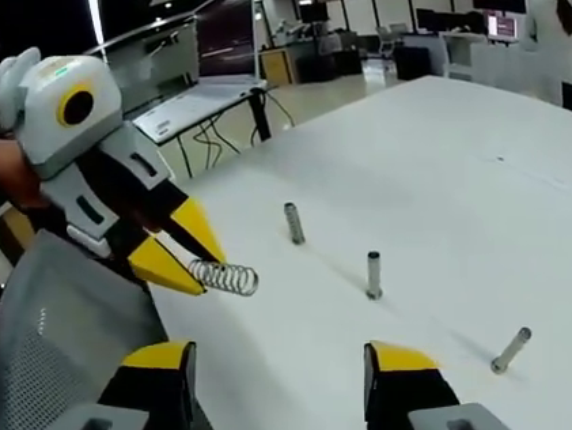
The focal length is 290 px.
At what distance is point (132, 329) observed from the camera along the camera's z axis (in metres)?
0.283

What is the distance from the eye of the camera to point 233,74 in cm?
61.8

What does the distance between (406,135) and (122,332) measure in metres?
0.616

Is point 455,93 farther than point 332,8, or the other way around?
point 332,8

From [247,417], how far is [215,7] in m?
0.811

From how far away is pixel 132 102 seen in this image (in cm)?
494.8

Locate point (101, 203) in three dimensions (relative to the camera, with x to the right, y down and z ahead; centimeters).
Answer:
(-11.7, -0.8, 15.6)

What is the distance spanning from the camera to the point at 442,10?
12.526ft

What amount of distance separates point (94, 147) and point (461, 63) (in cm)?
267.1

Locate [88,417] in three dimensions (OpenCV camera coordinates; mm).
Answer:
(-51, 52, 47)

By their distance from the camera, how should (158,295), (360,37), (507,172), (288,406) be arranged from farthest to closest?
(360,37) > (507,172) > (158,295) > (288,406)

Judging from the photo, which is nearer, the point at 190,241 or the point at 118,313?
the point at 190,241

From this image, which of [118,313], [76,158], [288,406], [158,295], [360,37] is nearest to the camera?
[76,158]

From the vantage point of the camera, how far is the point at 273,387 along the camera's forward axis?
221mm

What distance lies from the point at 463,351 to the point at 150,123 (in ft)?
2.335

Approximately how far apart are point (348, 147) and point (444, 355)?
1.464 feet

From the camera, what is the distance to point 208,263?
172mm

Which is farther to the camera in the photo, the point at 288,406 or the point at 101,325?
the point at 101,325

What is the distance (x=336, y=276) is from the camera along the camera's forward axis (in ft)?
1.023

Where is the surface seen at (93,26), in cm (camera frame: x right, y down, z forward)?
(-359.4, -362.4, 364.9)

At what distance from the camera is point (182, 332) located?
0.290 m

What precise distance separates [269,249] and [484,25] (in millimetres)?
2972

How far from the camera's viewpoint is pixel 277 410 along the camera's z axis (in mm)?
202
